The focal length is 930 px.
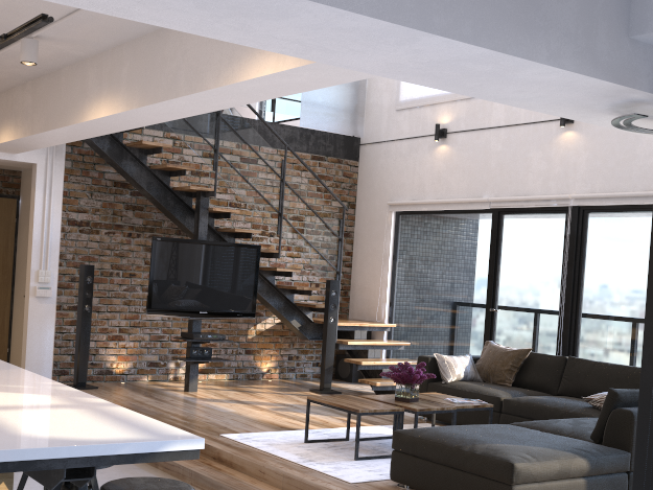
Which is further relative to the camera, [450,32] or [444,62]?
[444,62]

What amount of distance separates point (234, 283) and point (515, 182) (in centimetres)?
298

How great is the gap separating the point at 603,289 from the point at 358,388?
10.4ft

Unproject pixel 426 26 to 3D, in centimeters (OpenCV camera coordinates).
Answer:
(32, -69, 296)

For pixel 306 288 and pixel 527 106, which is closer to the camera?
pixel 527 106

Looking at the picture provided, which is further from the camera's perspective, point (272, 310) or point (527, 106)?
point (272, 310)

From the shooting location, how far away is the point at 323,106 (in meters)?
11.0

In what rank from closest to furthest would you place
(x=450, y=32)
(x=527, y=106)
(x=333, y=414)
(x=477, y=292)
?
(x=450, y=32) < (x=527, y=106) < (x=333, y=414) < (x=477, y=292)

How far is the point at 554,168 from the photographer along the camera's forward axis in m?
8.90

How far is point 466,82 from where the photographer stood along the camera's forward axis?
3.65 m

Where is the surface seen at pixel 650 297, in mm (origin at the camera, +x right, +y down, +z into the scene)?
(1332, 216, 3824)

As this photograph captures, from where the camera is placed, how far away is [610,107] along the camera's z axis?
396 cm

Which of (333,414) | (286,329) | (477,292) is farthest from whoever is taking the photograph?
(286,329)

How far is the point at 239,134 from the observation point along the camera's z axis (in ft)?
30.4

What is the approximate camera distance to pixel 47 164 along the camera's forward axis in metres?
9.10

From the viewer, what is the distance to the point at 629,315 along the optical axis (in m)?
8.19

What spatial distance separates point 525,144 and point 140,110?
4588 millimetres

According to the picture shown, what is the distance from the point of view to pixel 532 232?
917cm

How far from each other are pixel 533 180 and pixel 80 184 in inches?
177

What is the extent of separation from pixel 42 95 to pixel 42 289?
2.47m

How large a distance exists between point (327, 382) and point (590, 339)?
2811 millimetres

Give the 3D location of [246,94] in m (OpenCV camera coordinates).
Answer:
(-0.44, -0.82, 5.11)

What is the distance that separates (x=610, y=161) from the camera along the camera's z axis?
8.38m
